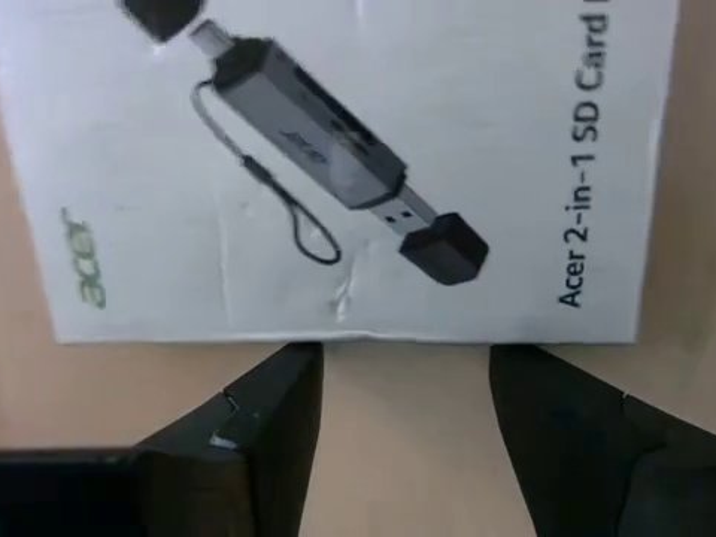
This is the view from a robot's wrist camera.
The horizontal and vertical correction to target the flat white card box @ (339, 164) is 1.6 cm left and 4.4 cm up.
